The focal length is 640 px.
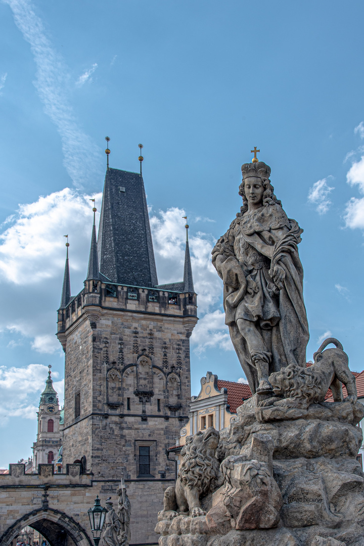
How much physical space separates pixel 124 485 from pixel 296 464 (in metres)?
26.3

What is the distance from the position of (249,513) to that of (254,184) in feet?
9.07

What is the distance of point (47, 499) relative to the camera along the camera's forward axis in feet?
90.5

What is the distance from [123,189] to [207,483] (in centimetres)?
3556

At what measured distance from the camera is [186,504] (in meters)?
4.39

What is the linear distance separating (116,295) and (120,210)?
727 centimetres

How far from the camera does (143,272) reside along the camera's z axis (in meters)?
35.8

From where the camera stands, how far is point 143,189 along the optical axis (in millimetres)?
39812

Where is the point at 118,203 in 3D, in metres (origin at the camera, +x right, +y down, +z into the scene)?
(-3.81, -4.11, 38.19)

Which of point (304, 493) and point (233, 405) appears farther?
point (233, 405)

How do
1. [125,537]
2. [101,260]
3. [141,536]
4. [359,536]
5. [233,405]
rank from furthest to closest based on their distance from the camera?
[101,260] → [141,536] → [233,405] → [125,537] → [359,536]

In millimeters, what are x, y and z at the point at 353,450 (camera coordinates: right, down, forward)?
(1127, 1163, 4207)

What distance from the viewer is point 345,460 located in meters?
4.09

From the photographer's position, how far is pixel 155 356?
107 ft

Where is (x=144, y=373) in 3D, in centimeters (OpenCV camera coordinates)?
(-187, 502, 3188)

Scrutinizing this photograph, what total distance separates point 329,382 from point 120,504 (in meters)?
13.7

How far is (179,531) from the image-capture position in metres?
4.17

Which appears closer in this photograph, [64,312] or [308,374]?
[308,374]

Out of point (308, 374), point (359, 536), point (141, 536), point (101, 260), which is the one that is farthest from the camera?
point (101, 260)

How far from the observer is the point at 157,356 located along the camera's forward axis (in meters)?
32.5

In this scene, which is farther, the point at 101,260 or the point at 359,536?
the point at 101,260

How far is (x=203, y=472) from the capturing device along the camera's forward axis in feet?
13.9

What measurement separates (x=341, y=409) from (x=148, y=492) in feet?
88.8
